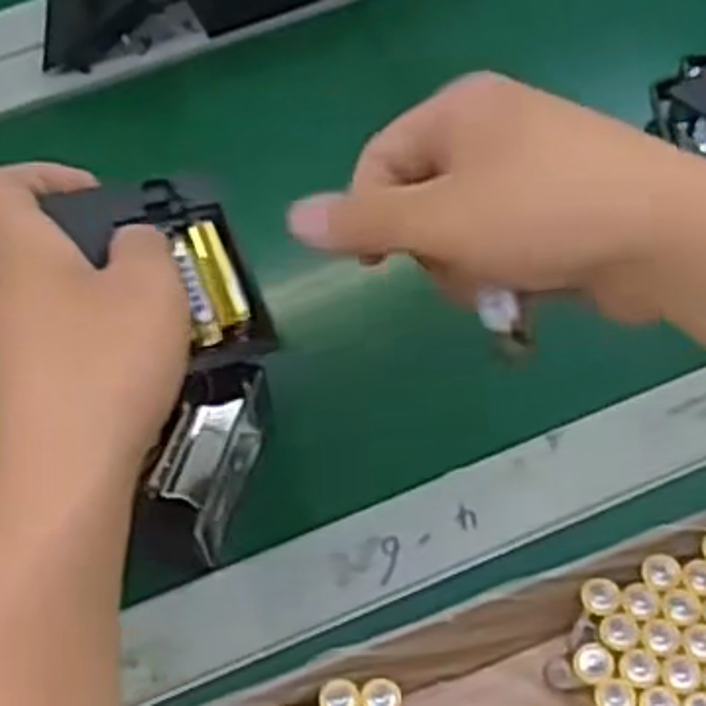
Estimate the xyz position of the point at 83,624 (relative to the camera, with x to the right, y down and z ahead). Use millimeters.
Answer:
(-81, 81, 338)

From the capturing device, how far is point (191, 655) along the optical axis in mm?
454

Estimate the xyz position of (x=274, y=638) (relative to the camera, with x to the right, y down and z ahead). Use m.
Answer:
(-0.032, 0.114, 0.452)

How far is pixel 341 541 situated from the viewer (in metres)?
0.47

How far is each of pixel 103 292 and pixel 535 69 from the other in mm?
493

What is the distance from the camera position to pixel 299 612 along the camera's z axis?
1.502 feet

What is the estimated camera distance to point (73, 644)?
0.33 meters

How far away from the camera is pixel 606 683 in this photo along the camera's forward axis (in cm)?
38.8

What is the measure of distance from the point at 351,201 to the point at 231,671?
193 mm

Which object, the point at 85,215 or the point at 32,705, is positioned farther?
the point at 85,215

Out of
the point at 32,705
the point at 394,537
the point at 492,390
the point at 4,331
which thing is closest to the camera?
the point at 32,705

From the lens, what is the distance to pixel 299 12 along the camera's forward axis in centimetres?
67.5

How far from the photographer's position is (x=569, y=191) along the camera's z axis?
33.8 cm

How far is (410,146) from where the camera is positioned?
1.294ft

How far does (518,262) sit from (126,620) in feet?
0.76

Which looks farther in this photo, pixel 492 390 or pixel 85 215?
pixel 492 390

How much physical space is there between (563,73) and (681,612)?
1.641 feet

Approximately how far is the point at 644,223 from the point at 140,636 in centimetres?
26.2

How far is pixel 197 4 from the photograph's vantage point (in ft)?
2.17

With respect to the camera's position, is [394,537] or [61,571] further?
[394,537]

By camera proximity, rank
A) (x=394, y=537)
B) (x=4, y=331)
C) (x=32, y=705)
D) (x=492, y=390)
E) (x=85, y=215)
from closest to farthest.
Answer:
(x=32, y=705)
(x=4, y=331)
(x=85, y=215)
(x=394, y=537)
(x=492, y=390)

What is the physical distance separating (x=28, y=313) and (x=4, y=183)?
71 millimetres

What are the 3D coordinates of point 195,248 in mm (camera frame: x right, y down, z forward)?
(-62, -41, 452)
